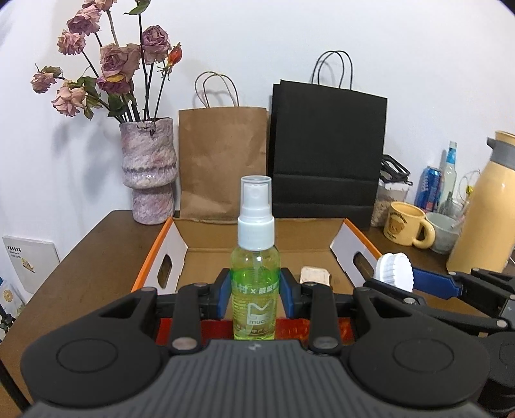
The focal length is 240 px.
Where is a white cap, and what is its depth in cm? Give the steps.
Location: (256, 235)
Edges: (239, 213), (271, 213)
Size in pixels = 271 - 239 = 32 px
Real size ≈ 1.8 cm
Depth = focal length * real size / size in pixels = 240 * 1.8 / 32 = 13.5 cm
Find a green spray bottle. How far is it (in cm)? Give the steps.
Location: (254, 260)
Edges: (230, 257), (279, 258)
Size in pixels = sqrt((279 - 230)^2 + (258 - 257)^2) = 49 px
Real size ≈ 2.9 cm
Depth = focal length * real size / size in pixels = 240 * 2.9 / 49 = 14.2 cm
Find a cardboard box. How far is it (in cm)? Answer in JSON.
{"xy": [190, 251], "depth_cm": 43.8}
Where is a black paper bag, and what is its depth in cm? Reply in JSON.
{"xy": [326, 132], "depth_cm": 47.5}
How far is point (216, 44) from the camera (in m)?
0.473
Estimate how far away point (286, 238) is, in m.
0.450
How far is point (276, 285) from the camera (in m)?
0.140
